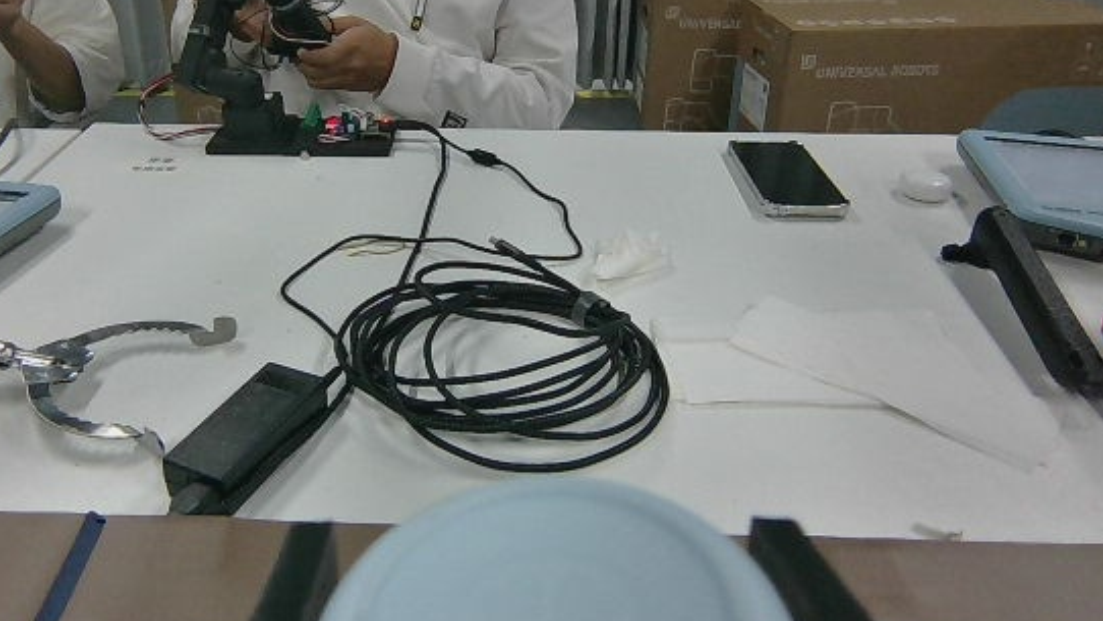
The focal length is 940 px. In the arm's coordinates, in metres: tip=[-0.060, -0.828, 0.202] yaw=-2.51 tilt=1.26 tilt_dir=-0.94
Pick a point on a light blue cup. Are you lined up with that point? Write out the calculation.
Light blue cup: at (532, 593)
Spot straight below the gripper: (540, 570)
Error right in the picture: about -0.002 m
Error up in the picture: about -0.016 m
Picture right, in the arm's axes = (cos(yaw), sin(yaw)) = (cos(-2.51), sin(-2.51)) = (-0.807, -0.590)
Picture up, in the arm's axes = (-sin(yaw), cos(yaw)) = (0.590, -0.807)
Move = error right * picture right + error up * picture up = -0.002 * (-0.807, -0.590) + (-0.016) * (0.590, -0.807) = (-0.008, 0.014) m
Goal = tip + move = (-0.060, -0.828) + (-0.008, 0.014) = (-0.068, -0.814) m
Length of the move = sqrt((-0.008)^2 + 0.014^2) = 0.016 m
Lined up (within 0.02 m)? 0.016 < 0.02, so yes
